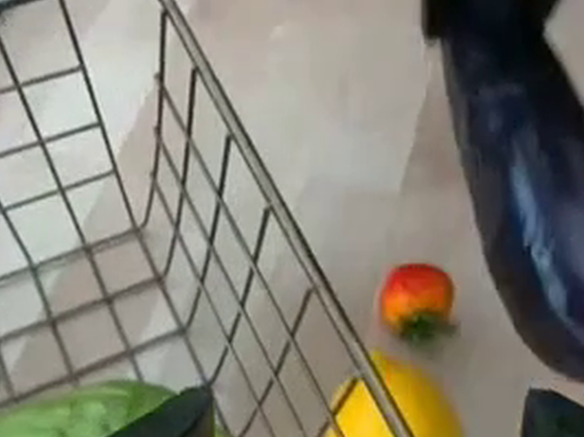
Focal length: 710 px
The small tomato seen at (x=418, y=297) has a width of 3.2 cm.
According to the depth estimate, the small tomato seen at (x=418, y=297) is 29.7 cm from the camera.
